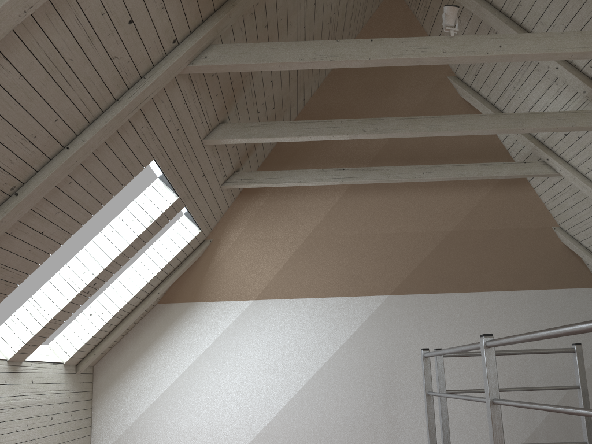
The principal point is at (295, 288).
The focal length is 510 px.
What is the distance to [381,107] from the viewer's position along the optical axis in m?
3.20

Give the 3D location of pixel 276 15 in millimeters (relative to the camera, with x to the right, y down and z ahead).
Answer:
(-86, -1173, 2186)

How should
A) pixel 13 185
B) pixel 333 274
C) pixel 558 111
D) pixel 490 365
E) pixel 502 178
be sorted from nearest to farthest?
pixel 490 365
pixel 13 185
pixel 558 111
pixel 502 178
pixel 333 274

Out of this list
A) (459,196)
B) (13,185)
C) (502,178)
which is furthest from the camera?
(459,196)

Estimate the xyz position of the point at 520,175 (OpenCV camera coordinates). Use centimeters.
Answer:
(136, -68, 309)

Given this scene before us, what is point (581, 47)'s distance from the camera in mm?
1904

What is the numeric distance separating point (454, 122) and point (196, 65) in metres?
1.30

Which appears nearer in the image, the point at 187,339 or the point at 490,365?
the point at 490,365

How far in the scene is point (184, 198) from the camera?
2.82 metres

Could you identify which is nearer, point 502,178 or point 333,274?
point 502,178

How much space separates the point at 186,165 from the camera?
8.39 feet

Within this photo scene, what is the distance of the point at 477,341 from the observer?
3.73 m

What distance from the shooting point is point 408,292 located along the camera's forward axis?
379 cm

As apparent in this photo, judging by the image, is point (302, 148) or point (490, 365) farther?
point (302, 148)

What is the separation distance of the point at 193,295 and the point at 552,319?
2.66 meters

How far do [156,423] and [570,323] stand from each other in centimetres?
311

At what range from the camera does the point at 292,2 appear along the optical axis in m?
2.21

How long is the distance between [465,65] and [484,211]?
39.1 inches

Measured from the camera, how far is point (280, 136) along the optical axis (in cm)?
249

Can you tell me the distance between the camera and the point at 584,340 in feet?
12.2

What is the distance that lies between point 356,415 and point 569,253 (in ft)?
6.32

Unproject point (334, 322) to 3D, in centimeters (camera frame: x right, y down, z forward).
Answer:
(28, 25, 376)

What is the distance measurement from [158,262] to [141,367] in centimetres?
86
